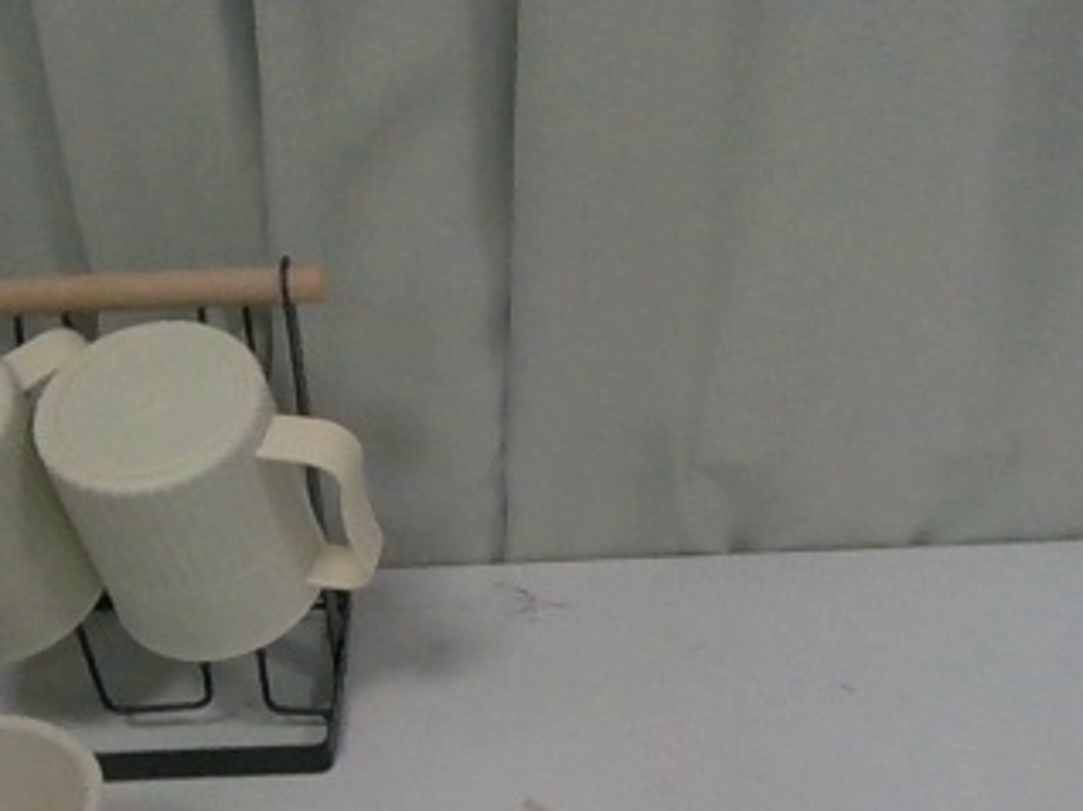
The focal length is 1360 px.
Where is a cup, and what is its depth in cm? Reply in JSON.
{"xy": [168, 451], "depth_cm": 41.7}
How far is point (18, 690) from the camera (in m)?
0.546
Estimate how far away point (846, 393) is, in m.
0.584
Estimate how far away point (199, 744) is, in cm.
52.2
